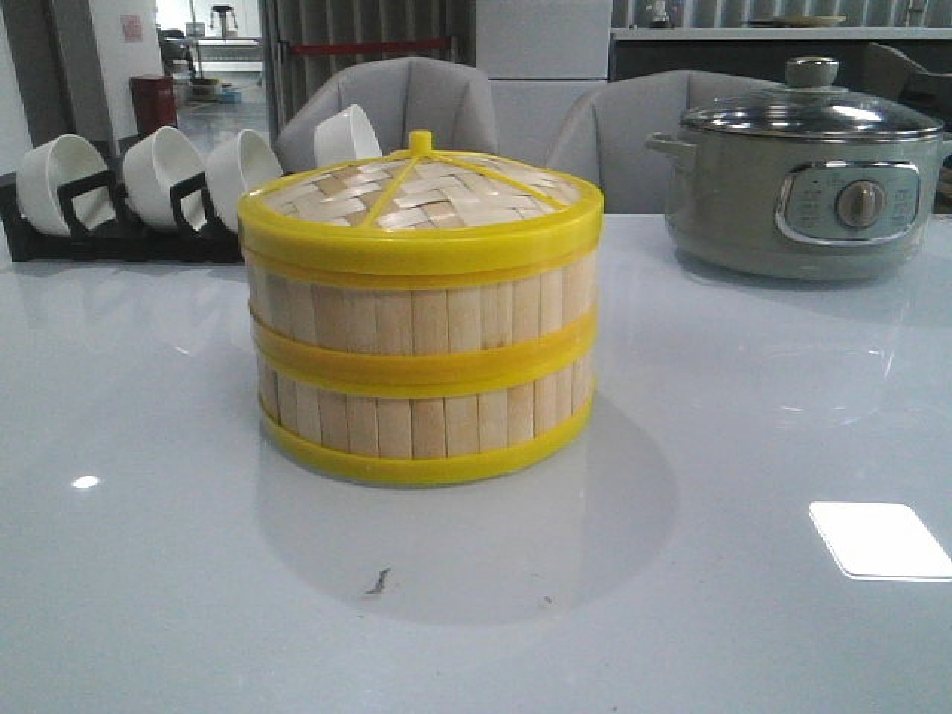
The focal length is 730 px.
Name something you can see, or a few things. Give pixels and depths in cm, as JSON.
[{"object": "woven bamboo steamer lid", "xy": [420, 211], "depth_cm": 37.8}, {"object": "black dish rack", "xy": [101, 225], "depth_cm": 84.7}, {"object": "green electric cooking pot", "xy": [814, 179], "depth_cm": 62.8}, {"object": "glass pot lid", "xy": [812, 103], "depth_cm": 69.6}]
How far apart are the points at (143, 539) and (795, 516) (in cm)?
33.1
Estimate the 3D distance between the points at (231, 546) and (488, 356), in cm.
16.0
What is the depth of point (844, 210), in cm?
62.6
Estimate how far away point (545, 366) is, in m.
0.401
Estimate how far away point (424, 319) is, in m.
0.366
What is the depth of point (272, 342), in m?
0.404
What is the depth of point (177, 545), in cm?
36.3
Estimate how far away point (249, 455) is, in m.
0.435
